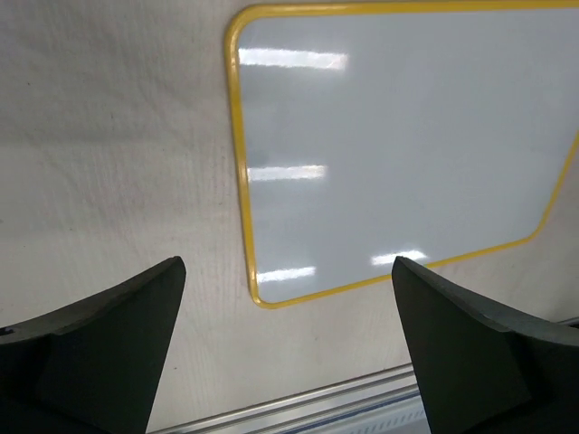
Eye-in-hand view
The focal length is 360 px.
| camera range to the surface at (155,417) | 32.2 centimeters |
| depth to the surface at (276,245) | 26.5 centimeters |
| camera depth of the surface at (340,346) | 34.9 centimeters |
